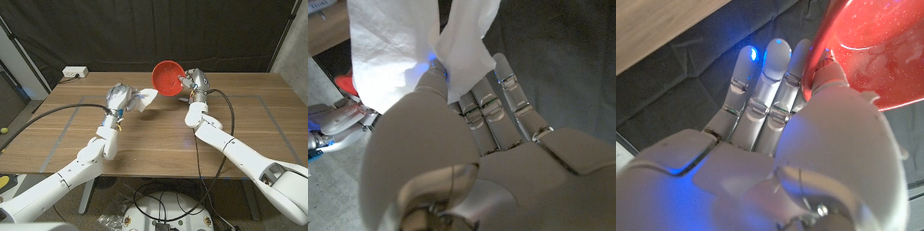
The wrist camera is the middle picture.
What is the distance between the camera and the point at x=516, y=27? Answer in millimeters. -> about 450mm
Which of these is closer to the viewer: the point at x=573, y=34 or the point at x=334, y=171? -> the point at x=573, y=34
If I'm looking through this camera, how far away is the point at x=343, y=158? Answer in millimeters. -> about 827mm
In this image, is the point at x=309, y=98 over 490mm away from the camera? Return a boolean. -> true
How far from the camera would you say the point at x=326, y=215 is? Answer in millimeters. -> about 775mm
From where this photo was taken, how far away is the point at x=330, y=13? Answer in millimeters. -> about 370mm
